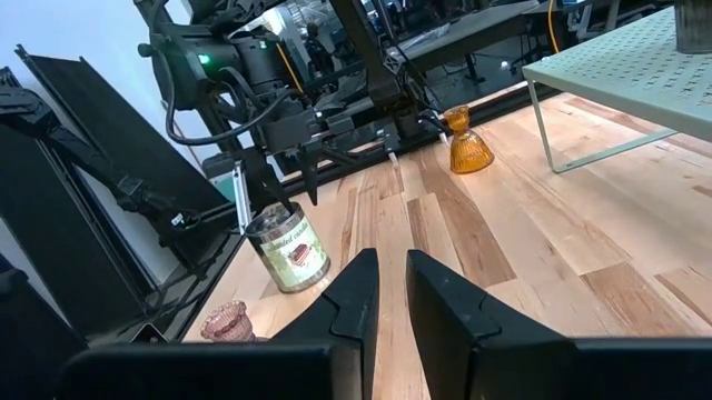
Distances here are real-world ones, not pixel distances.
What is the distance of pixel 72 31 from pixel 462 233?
3.45m

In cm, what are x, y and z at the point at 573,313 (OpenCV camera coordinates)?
(15.9, 8.5, 27.2)

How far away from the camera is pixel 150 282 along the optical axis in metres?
2.79

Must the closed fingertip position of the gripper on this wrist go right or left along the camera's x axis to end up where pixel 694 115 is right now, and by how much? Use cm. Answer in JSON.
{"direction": "right", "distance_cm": 16.3}

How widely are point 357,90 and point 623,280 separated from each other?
3.271 ft

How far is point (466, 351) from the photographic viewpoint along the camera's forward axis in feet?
0.20

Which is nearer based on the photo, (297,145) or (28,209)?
(297,145)

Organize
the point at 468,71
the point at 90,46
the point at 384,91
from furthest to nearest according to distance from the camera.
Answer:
the point at 468,71
the point at 90,46
the point at 384,91

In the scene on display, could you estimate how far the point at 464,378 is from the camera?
6.3cm

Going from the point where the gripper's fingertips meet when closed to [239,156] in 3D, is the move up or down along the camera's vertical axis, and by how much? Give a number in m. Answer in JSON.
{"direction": "up", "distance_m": 0.072}

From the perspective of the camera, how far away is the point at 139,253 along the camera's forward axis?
2.87 m

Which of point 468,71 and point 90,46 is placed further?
point 468,71

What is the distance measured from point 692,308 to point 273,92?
0.41 metres

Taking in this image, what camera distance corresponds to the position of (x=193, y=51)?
348mm

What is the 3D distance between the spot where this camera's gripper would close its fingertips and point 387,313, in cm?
26.1

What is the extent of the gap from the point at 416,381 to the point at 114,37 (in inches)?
142.22

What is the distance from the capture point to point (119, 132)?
8.774 feet

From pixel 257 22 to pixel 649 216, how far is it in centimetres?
49.8

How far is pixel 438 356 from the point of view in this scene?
0.250 ft

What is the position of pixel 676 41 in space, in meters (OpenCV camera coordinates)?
(0.236, -0.121, 0.269)

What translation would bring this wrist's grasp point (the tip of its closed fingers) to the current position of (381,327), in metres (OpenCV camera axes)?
(0.007, 0.099, 0.231)

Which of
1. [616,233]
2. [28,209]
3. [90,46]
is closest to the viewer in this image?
[616,233]

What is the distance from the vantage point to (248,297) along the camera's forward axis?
487 mm

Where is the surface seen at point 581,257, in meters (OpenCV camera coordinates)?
(0.193, 0.049, 0.317)

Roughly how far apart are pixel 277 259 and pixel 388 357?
0.18m

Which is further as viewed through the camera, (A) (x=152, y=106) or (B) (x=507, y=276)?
(A) (x=152, y=106)

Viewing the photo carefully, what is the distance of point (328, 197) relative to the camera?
70.1cm
